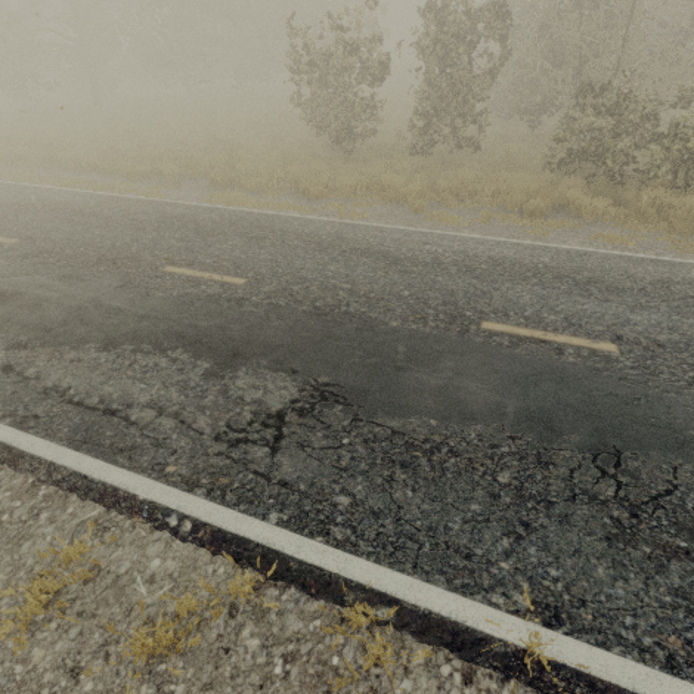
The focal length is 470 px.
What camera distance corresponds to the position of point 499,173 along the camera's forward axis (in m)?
12.7

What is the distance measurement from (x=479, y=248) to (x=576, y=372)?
12.5ft

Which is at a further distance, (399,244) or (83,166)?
(83,166)

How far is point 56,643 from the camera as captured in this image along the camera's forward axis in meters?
3.06

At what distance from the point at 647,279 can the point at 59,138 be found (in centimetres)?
2207

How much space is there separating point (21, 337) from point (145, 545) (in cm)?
379

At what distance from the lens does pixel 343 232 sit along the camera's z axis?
361 inches

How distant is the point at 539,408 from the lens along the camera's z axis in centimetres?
476

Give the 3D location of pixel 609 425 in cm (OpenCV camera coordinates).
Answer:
(243, 73, 457)

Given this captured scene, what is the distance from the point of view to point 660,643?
10.0 ft

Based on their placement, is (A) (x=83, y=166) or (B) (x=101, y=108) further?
(B) (x=101, y=108)

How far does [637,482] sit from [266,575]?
3.08m

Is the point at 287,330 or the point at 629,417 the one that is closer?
the point at 629,417

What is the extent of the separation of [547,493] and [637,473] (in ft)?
2.76

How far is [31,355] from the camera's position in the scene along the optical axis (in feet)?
18.1

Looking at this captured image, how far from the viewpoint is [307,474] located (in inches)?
160

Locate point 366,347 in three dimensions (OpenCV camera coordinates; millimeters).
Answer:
(222, 6, 5628)

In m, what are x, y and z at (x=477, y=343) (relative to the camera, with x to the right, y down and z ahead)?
(1.54, -0.05, 5.72)

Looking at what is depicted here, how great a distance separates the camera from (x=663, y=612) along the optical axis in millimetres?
3199

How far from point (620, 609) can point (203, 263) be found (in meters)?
6.87

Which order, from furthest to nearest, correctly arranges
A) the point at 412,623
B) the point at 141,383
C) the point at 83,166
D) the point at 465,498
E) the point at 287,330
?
the point at 83,166 > the point at 287,330 > the point at 141,383 > the point at 465,498 > the point at 412,623

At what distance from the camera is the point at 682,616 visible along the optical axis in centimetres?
318

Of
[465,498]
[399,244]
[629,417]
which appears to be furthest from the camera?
[399,244]
